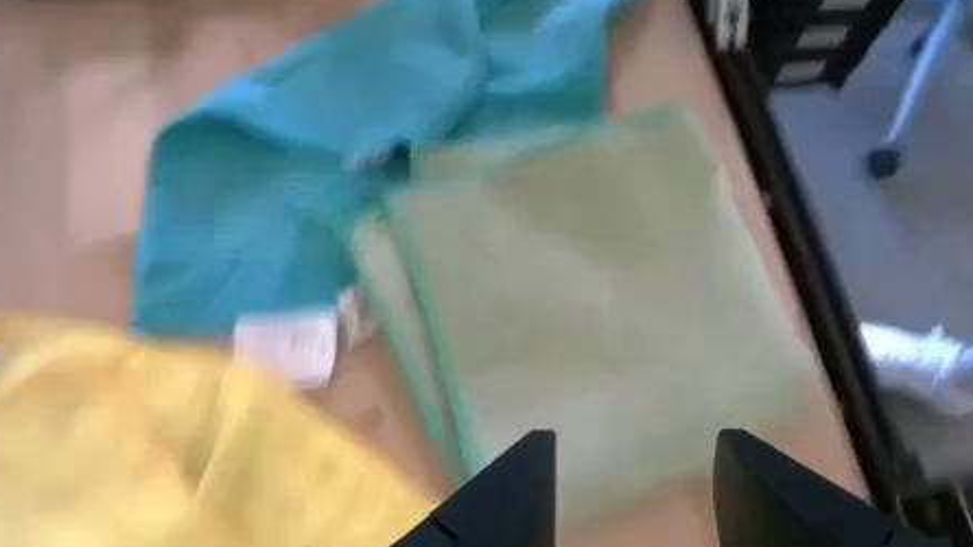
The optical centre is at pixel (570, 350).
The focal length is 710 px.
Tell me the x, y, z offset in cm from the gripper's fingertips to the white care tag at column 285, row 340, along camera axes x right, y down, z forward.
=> [-15.2, -2.5, 24.3]
